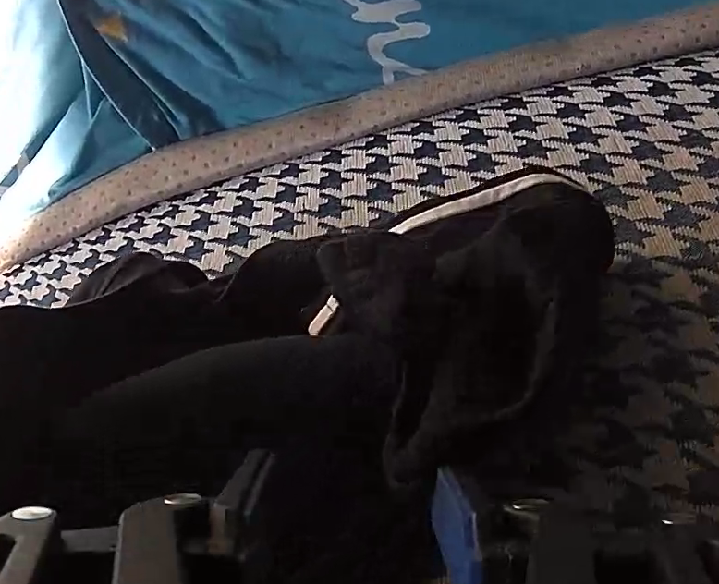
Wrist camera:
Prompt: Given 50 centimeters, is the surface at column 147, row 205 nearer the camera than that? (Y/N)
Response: Y

